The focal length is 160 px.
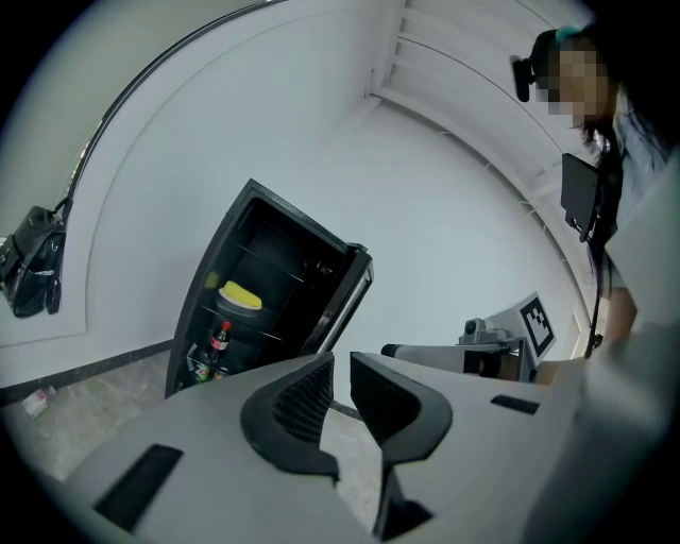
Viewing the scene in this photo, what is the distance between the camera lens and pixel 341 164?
1.09 m

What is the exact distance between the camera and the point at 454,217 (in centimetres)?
111.0

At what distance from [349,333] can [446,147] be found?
1.89 m

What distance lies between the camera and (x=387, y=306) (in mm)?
1068

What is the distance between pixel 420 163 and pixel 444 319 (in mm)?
1293

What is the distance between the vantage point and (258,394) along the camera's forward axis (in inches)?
2.14

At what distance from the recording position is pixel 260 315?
2.249ft

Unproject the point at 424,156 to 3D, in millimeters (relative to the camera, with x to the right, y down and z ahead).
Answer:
(738, -1011, 1129)

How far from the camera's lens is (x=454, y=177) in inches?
44.34

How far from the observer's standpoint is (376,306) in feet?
3.50

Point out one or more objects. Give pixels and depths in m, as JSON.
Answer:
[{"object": "cola bottle", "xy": [220, 342], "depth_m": 0.443}]

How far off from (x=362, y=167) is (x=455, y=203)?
2.697 ft

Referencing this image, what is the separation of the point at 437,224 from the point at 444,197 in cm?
27.6

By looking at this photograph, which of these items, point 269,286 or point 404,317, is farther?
point 404,317

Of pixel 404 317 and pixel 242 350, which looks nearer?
pixel 242 350

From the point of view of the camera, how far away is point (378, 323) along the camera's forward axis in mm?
1061

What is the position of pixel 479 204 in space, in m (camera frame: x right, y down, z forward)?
(1.269, -0.616, 1.122)

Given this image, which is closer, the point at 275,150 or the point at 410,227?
the point at 275,150
